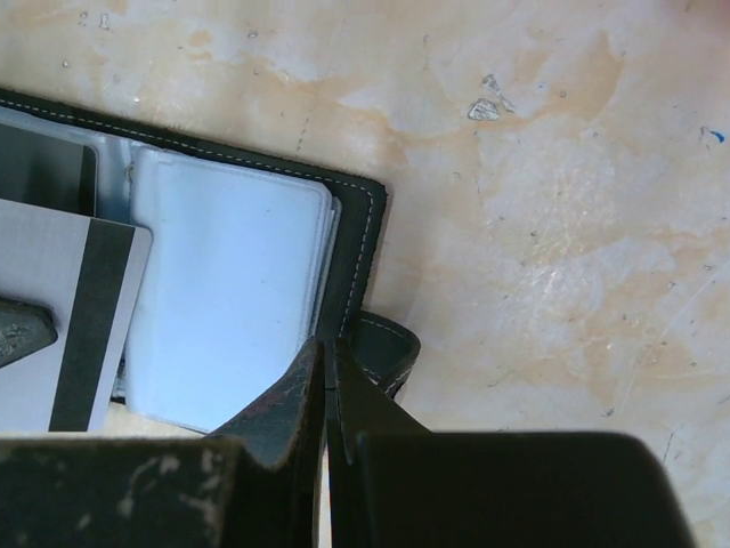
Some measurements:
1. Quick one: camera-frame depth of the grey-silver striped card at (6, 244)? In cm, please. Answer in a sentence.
The image puts the grey-silver striped card at (6, 244) at a depth of 13.6 centimeters.
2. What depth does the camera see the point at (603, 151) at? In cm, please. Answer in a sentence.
The distance from the camera to the point at (603, 151) is 13.4 centimeters.
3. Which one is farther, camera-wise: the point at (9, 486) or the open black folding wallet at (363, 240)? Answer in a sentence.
Checking the point at (9, 486) against the open black folding wallet at (363, 240), the farther from the camera turns out to be the open black folding wallet at (363, 240).
